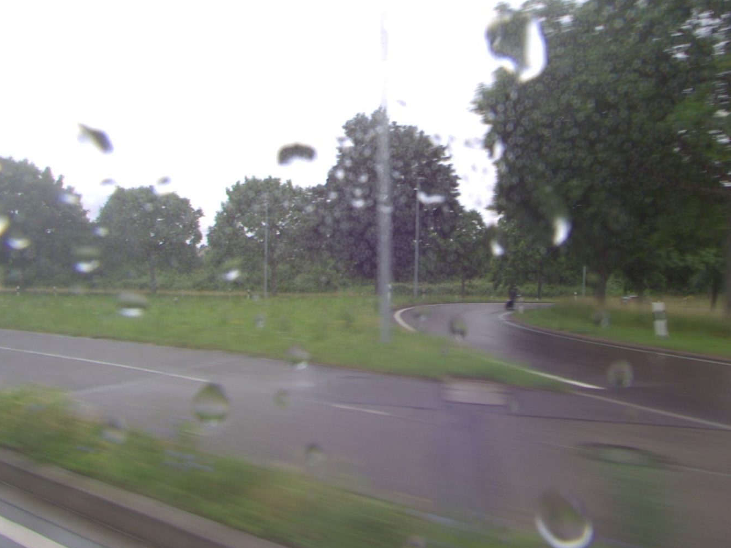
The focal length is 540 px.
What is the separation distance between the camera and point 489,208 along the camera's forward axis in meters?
29.7

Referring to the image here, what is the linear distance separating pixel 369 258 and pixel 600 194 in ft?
81.2

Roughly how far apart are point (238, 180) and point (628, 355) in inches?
2057

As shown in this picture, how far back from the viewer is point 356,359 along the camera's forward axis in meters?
8.34

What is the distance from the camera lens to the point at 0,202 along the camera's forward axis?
48503mm

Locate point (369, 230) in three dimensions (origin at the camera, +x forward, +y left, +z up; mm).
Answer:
(38806, -314, 3028)

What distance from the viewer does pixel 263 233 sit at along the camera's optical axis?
176 feet

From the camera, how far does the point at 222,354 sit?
8782 mm

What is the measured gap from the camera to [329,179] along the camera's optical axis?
140 feet

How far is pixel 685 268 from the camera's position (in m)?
39.9

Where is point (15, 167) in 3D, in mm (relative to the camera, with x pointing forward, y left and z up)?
(49795, 30745, 9044)

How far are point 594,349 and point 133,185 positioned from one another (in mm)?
49233

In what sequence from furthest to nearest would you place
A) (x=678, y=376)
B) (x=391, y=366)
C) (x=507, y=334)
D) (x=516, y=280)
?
(x=516, y=280) → (x=507, y=334) → (x=678, y=376) → (x=391, y=366)

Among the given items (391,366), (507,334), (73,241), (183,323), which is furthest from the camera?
(73,241)

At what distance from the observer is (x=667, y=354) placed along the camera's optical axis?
1309cm

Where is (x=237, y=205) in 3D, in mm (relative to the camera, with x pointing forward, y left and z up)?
(56109, 12945, 6729)

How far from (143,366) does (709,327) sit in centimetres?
1557

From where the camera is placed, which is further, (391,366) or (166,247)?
(166,247)

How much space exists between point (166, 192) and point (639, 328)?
44.8 metres

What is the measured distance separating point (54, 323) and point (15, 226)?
4415 centimetres

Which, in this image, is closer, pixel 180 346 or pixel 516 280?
pixel 180 346

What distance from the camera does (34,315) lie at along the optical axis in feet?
49.4

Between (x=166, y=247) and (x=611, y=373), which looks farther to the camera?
(x=166, y=247)
